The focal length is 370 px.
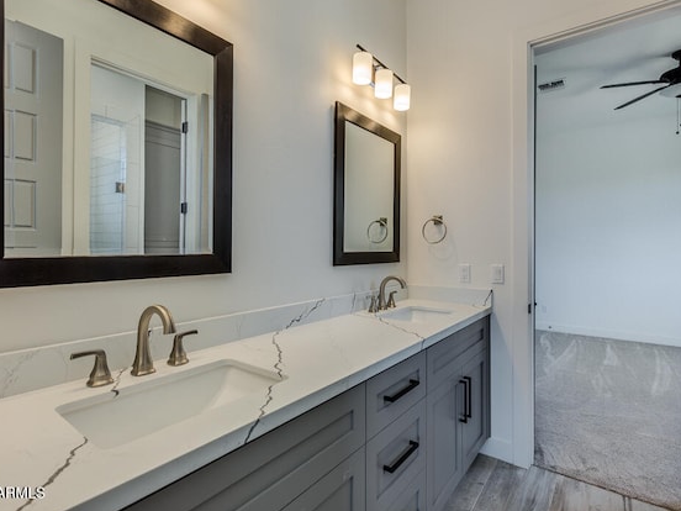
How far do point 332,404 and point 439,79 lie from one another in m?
2.15

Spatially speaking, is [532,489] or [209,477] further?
[532,489]

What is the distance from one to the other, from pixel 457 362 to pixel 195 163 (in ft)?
4.62

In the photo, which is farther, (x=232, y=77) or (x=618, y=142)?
(x=618, y=142)

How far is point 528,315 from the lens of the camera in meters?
2.02

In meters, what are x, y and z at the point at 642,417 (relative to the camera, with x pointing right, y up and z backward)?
(2.13, -1.15, -2.53)

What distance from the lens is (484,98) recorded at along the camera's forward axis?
216 cm

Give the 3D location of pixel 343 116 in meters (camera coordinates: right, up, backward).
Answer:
(0.02, 0.73, -1.91)

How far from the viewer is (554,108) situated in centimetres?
420

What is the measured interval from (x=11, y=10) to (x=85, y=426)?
3.32 feet

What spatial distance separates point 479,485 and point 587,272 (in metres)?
3.98

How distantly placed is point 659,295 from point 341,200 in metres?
4.60

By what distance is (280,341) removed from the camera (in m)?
1.40

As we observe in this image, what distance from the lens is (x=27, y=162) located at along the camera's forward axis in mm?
929

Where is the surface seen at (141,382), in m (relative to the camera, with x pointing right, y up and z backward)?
(-0.52, -0.33, -0.97)

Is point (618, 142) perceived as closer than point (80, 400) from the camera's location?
No

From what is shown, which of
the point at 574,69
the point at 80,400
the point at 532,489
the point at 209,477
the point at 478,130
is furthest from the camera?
the point at 574,69

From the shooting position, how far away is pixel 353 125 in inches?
78.7

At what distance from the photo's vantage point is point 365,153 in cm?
210

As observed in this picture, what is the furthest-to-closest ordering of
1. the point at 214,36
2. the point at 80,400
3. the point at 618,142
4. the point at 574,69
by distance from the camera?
the point at 618,142 → the point at 574,69 → the point at 214,36 → the point at 80,400

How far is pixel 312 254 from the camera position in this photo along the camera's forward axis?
5.76 ft

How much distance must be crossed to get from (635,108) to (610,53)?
1705mm

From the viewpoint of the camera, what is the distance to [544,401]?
9.19 feet
